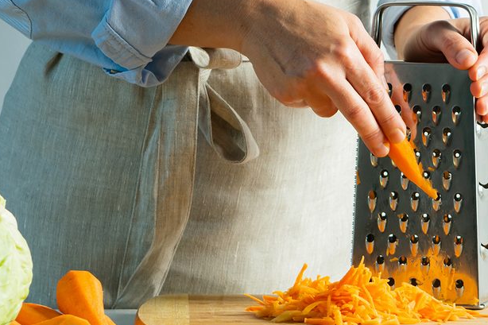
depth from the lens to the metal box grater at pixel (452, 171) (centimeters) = 108.5
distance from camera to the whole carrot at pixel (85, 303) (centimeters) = 93.3
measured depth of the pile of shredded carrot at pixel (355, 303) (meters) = 0.961
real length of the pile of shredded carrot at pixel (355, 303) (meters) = 0.183
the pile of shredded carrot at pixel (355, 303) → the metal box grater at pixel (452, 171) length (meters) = 0.184
